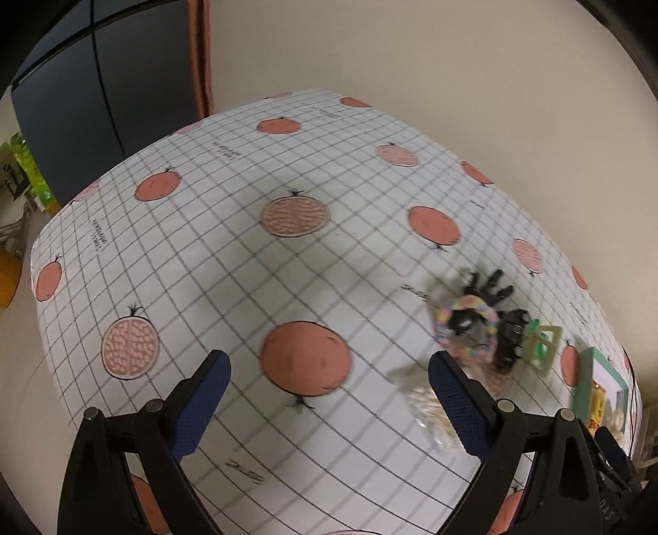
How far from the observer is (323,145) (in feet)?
1.09

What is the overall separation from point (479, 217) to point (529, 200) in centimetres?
19.1

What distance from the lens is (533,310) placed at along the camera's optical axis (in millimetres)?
243

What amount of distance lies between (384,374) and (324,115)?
429 mm

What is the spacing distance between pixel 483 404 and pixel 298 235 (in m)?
0.21

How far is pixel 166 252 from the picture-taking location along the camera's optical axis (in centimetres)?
21.7

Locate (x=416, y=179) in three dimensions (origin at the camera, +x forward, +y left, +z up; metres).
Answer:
(0.322, -0.126, 0.147)

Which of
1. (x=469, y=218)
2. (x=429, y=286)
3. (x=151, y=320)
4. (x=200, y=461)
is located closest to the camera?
(x=200, y=461)

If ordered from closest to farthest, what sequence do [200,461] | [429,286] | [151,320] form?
[200,461] < [151,320] < [429,286]

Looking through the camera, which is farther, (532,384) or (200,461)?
(532,384)

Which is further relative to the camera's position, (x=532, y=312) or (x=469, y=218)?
(x=469, y=218)

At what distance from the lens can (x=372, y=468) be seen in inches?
6.00

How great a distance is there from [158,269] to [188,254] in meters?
0.04

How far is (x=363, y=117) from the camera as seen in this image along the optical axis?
405 mm

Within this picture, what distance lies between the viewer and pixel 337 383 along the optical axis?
0.600ft

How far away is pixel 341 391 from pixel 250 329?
87mm

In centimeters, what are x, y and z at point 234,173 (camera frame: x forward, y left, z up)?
(28.2, 11.7, 13.8)

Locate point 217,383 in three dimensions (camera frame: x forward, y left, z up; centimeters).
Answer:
(9.1, 4.5, -4.1)

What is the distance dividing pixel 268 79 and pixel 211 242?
795 mm

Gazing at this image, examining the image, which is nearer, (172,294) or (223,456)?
(223,456)

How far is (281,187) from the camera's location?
0.28m

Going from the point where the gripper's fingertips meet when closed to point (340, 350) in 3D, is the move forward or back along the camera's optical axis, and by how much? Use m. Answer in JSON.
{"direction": "forward", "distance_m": 0.065}

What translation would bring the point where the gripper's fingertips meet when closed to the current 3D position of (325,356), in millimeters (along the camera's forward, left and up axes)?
(61, 2, -23)

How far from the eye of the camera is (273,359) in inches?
7.31

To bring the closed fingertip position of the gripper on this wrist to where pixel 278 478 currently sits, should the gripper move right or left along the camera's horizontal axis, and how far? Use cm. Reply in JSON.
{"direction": "left", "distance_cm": 3.5}

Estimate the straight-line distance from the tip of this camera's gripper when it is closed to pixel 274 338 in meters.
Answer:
0.08

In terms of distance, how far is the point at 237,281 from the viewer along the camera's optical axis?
0.21m
